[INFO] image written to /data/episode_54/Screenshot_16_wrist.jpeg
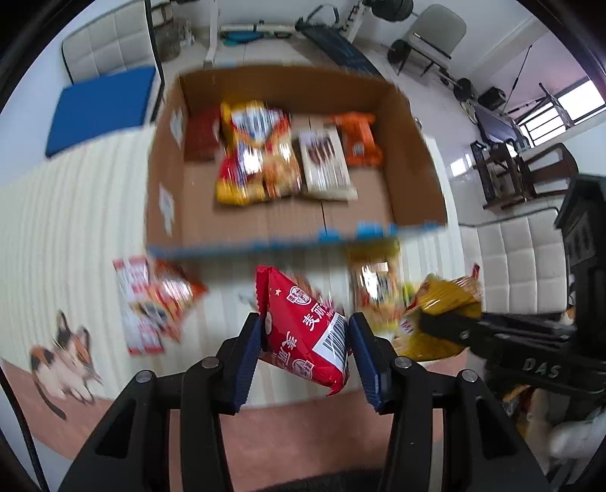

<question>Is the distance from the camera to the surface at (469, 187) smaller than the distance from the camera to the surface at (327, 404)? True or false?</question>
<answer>False.</answer>
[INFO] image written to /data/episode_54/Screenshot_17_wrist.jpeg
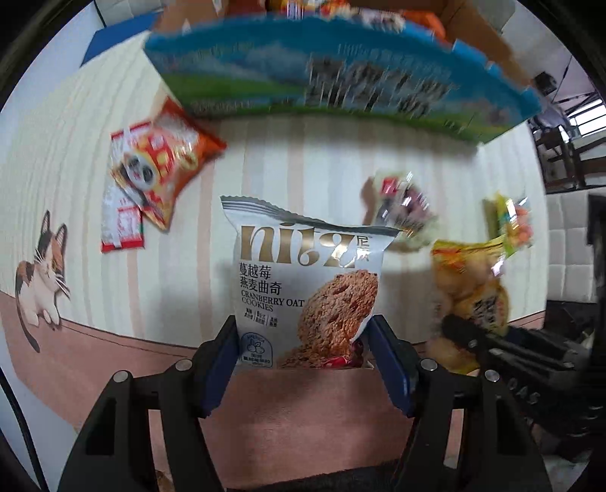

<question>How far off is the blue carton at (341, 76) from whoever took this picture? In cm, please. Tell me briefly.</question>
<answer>14.6 centimetres or so.</answer>
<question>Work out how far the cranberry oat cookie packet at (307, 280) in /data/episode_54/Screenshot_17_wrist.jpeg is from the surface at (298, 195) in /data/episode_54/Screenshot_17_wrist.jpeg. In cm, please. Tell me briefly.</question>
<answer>~11.1 centimetres</answer>
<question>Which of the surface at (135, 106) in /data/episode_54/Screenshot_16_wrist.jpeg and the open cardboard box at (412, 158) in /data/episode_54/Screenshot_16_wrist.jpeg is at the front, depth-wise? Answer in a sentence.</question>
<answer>The open cardboard box at (412, 158) in /data/episode_54/Screenshot_16_wrist.jpeg is closer to the camera.</answer>
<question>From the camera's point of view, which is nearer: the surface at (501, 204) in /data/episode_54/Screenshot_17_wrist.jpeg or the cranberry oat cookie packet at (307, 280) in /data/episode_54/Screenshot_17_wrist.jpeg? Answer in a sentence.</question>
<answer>The cranberry oat cookie packet at (307, 280) in /data/episode_54/Screenshot_17_wrist.jpeg is closer.</answer>
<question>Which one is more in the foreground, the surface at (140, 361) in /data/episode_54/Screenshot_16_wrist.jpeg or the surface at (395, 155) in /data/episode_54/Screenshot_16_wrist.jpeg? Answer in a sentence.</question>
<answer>That would be the surface at (140, 361) in /data/episode_54/Screenshot_16_wrist.jpeg.</answer>
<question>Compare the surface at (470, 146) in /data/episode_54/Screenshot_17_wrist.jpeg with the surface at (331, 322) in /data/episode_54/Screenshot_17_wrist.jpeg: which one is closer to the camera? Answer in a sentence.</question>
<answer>The surface at (331, 322) in /data/episode_54/Screenshot_17_wrist.jpeg is in front.</answer>
